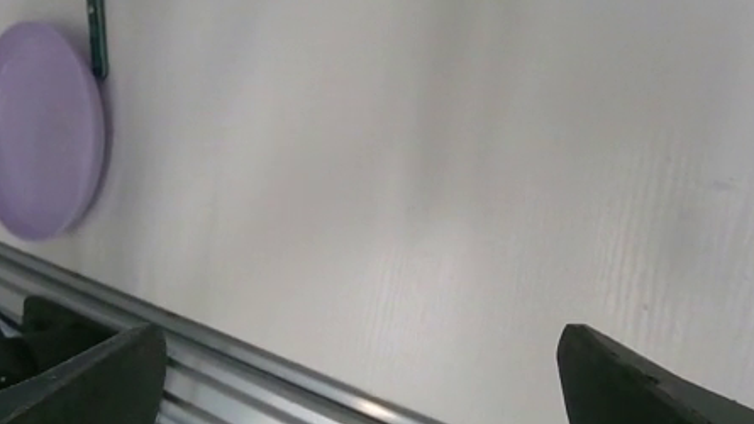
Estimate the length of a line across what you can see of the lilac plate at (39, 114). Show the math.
True span ≈ 19.9 cm
Edges: (38, 22), (38, 239)
Span in pixels = 239 - 22 = 217 px
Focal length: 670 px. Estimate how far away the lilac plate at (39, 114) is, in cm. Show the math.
Depth = focal length * true span / span in pixels = 670 * 19.9 / 217 = 61.4 cm
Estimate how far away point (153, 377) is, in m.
0.14
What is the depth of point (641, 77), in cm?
33.4
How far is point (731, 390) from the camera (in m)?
0.32
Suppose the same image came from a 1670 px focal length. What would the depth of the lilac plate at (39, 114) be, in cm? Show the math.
Depth = focal length * true span / span in pixels = 1670 * 19.9 / 217 = 153.1 cm
